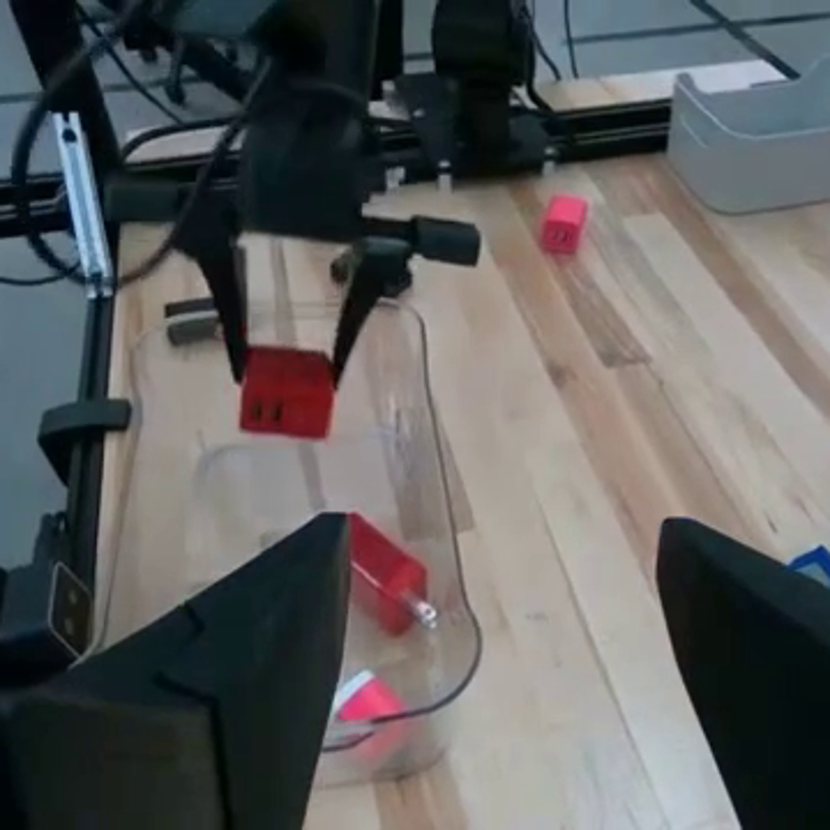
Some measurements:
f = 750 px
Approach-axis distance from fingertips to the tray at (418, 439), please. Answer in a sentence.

The approach depth from the fingertips to the tray at (418, 439) is about 387mm.

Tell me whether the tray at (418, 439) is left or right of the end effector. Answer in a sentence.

In the photo, the tray at (418, 439) is found to the left of the gripper.

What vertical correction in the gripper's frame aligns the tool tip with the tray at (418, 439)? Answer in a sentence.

The gripper's vertical error to the tray at (418, 439), expressed in its own frame, is 139mm down.

